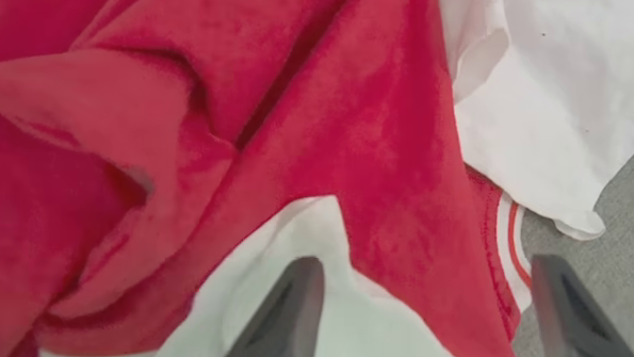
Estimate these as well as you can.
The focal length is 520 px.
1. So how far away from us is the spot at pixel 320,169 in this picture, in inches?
Approximately 6.8 in.
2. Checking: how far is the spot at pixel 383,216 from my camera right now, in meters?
0.176 m.
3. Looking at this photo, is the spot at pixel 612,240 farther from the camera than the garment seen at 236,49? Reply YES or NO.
YES
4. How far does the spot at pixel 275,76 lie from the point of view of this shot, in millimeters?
The depth is 172 mm.
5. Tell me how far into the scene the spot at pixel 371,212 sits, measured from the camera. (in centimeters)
The depth is 17.6 cm.
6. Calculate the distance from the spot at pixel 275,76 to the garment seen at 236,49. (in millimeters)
I get 19 mm.
